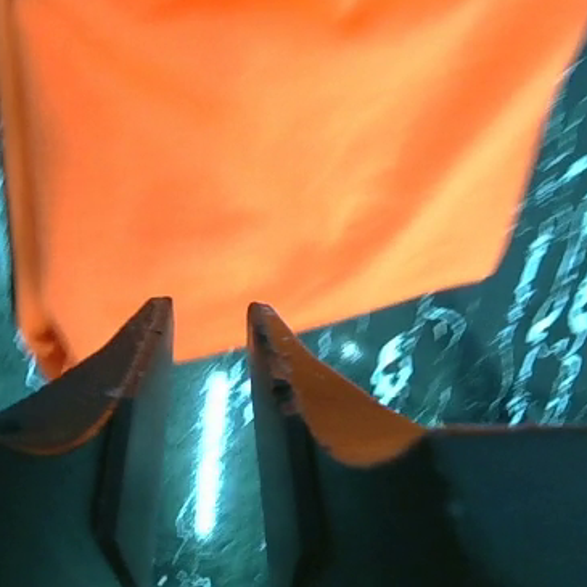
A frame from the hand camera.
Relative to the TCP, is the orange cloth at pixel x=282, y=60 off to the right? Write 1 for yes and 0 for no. 1
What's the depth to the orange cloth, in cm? I'd estimate 20.8 cm.
